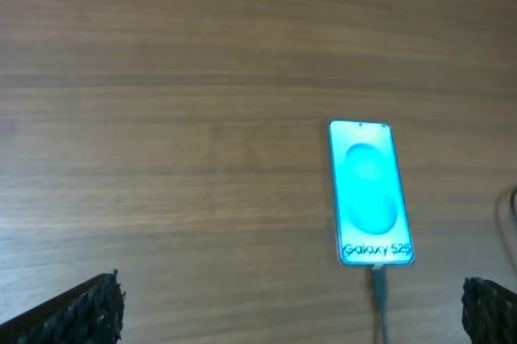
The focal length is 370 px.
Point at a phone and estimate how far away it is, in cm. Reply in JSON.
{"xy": [373, 223], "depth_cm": 33.8}
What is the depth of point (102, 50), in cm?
36.1
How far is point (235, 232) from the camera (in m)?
0.314
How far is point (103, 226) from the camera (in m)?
0.291
